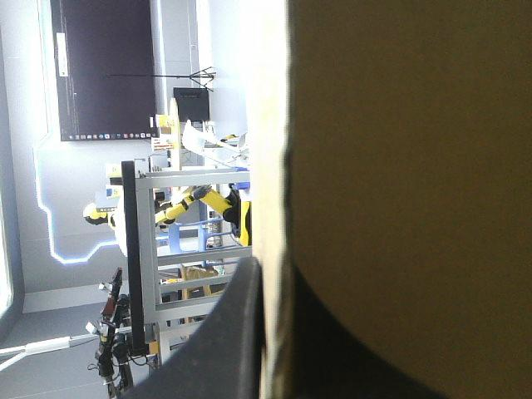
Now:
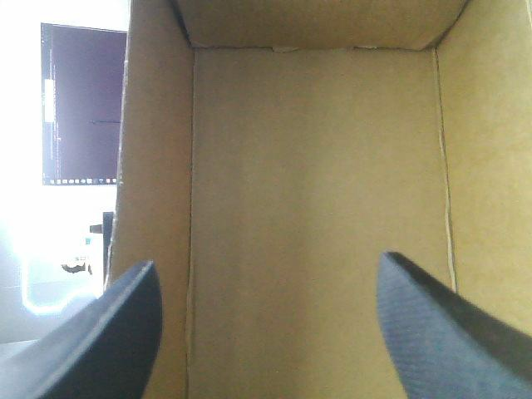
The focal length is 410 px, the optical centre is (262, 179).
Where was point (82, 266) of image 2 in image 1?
[105, 218]
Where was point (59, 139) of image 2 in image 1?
[75, 94]
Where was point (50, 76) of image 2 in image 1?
[61, 29]
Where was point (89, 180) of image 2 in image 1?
[107, 135]
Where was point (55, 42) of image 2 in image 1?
out of view
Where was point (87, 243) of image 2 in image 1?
[108, 195]
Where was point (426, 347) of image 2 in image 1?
on the gripper
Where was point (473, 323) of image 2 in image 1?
on the gripper
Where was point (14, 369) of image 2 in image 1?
on the gripper
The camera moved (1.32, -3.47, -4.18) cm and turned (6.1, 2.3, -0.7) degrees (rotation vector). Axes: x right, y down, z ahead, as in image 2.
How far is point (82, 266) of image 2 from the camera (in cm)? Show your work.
Same point in image 1: (105, 218)
Lens distortion: small
With the camera's turn undone = (105, 218) rotated by (-6.1, -2.3, 0.7) degrees = (82, 262)
Disparity in y = 262 − 266 = -4 px, too small to triangulate
Depth by eye ≈ 268.3 cm
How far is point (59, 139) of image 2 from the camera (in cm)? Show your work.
Same point in image 1: (75, 94)
Lens distortion: small
With the camera's turn undone = (75, 94) rotated by (-6.1, -2.3, 0.7) degrees = (59, 135)
Disparity in y = 135 − 139 = -4 px, too small to triangulate
Depth by eye ≈ 429.5 cm
